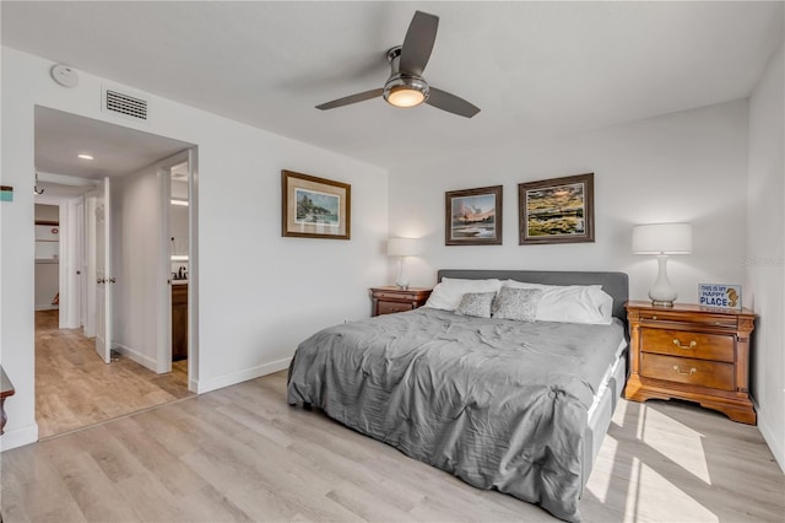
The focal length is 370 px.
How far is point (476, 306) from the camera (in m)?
3.661
